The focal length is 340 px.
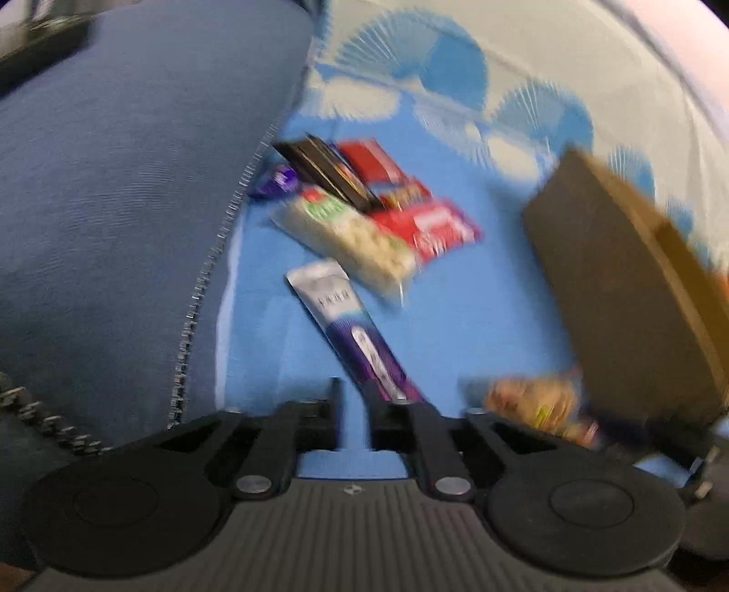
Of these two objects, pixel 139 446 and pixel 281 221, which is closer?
pixel 139 446

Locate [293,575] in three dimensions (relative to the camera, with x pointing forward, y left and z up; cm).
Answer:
(3.7, 0.9, -3.9)

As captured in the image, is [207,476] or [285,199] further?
[285,199]

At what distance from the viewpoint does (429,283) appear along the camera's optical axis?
0.28m

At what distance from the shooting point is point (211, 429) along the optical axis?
0.09 meters

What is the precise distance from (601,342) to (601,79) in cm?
61.5

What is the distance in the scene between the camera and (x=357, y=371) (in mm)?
200

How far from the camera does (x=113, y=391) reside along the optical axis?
8.7cm

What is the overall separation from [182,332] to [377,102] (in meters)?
0.51

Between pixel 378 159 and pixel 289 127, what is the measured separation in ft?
0.46

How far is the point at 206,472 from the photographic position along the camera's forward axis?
0.06m

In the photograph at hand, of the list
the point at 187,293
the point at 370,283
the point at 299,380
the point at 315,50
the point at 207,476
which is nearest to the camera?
the point at 207,476

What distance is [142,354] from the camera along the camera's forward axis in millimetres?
106

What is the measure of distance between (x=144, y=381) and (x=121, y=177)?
7.3 cm

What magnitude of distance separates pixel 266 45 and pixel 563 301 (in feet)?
1.22

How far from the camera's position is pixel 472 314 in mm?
274

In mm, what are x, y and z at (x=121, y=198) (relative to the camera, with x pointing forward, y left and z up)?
(85, 74, 34)

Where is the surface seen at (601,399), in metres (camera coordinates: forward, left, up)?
(0.238, -0.220, -0.084)

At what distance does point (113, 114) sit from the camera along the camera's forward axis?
0.08 m

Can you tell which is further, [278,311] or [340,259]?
[340,259]

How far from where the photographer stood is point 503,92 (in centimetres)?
49.5

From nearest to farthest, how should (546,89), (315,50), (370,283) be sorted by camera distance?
1. (370,283)
2. (315,50)
3. (546,89)

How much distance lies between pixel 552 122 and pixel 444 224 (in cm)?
47.0
